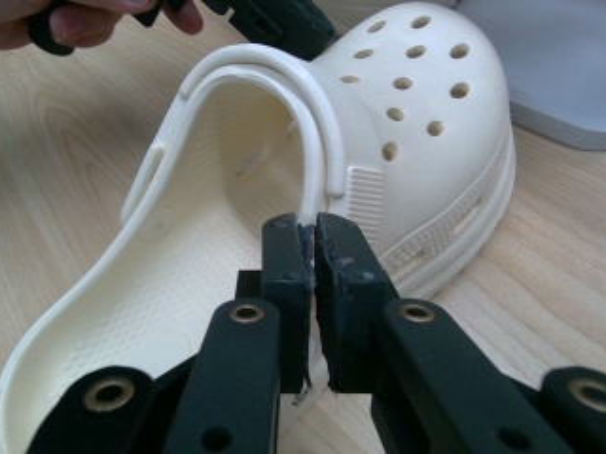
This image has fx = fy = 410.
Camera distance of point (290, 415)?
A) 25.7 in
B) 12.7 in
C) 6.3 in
C
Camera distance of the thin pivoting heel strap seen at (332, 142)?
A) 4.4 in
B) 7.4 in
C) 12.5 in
A
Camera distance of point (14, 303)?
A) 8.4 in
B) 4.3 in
A
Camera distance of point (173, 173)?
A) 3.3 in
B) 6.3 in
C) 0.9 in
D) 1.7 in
B
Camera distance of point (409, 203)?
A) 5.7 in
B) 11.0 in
A
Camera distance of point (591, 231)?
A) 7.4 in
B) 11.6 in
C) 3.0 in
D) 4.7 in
A
